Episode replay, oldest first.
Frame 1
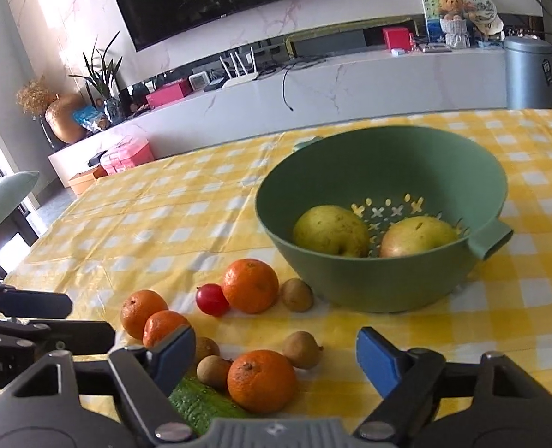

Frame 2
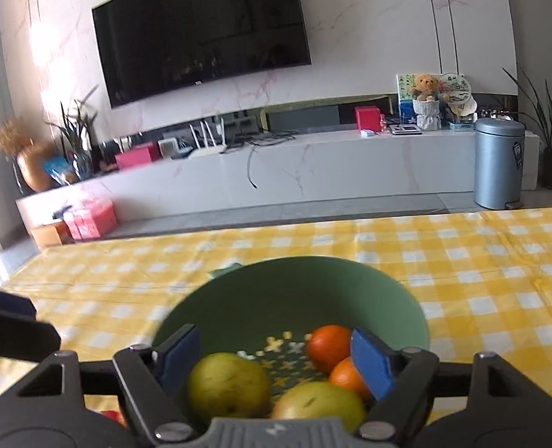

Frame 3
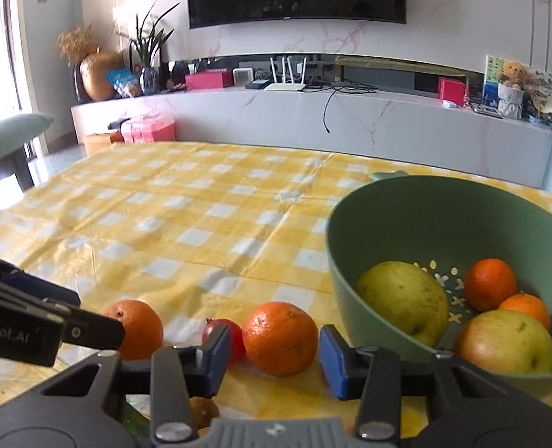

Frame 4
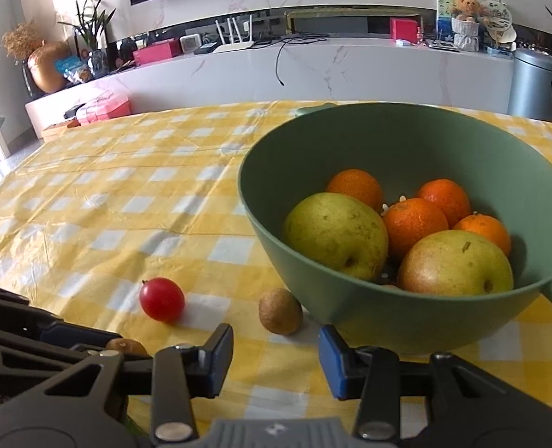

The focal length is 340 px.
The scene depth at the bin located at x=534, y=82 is 1.1 m.
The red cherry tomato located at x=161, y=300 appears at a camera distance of 0.2 m.
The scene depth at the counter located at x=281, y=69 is 1.6 m.
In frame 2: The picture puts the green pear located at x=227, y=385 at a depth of 0.2 m.
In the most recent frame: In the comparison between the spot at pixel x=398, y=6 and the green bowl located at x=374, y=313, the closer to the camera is the green bowl located at x=374, y=313.
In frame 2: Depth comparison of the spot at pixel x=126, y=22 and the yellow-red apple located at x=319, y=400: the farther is the spot at pixel x=126, y=22.
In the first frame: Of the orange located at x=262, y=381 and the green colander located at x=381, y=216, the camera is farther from the green colander.
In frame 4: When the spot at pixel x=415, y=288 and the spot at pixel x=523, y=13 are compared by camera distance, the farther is the spot at pixel x=523, y=13.
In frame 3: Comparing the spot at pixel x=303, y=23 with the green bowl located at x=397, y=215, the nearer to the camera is the green bowl located at x=397, y=215.
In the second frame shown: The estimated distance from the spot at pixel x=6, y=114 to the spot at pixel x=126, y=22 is 1.4 m.
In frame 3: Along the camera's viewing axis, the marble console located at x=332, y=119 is 1.6 m out.
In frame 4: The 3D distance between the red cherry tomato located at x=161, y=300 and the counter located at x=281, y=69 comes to 1.6 m.
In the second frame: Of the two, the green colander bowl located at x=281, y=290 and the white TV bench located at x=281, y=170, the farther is the white TV bench.
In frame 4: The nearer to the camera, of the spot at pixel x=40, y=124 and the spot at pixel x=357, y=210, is the spot at pixel x=357, y=210.
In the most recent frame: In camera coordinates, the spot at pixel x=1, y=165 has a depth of 2.0 m.
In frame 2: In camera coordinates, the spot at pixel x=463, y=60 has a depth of 1.5 m.
